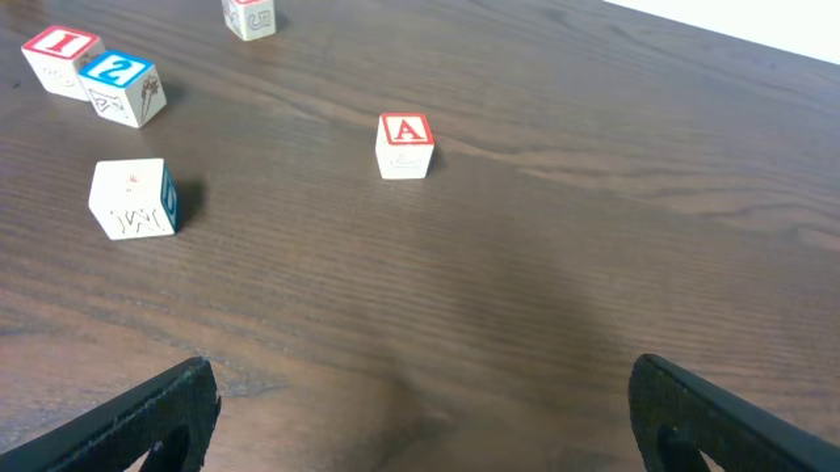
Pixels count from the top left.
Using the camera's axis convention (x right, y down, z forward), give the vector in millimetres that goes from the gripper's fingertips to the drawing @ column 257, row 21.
(-125, -203, 239)
